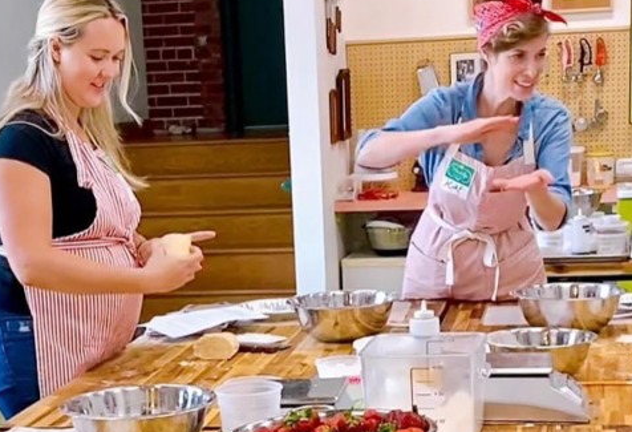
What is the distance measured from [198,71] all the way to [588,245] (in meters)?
4.32

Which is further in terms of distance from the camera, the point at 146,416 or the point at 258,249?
the point at 258,249

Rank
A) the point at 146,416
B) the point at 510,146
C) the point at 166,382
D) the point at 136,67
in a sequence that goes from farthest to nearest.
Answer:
the point at 136,67
the point at 510,146
the point at 166,382
the point at 146,416

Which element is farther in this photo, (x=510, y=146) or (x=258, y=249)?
(x=258, y=249)

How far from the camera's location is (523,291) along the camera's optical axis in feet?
9.66

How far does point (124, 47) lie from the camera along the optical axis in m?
2.95

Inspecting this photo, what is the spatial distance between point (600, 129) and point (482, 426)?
430 cm

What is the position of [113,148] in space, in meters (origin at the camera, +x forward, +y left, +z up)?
(3.03, 0.55, 0.18)

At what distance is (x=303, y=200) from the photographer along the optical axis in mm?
5232

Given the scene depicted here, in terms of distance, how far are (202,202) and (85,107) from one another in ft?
12.5

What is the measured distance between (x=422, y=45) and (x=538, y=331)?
3.84m

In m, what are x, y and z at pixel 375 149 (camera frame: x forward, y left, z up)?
(3.48, -0.18, 0.21)

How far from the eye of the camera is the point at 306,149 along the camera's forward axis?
5167mm

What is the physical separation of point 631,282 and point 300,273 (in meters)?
1.65

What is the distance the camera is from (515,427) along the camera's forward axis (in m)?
2.16

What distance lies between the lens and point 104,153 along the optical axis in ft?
9.66

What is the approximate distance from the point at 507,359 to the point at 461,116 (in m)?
1.35

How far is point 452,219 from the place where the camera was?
11.4ft

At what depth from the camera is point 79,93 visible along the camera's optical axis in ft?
9.32

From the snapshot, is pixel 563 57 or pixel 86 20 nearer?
pixel 86 20

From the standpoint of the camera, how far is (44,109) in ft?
9.08

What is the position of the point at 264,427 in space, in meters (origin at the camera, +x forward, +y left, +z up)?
(1.83, 0.08, -0.35)

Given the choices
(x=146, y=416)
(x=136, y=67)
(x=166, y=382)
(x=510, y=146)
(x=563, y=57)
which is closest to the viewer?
(x=146, y=416)
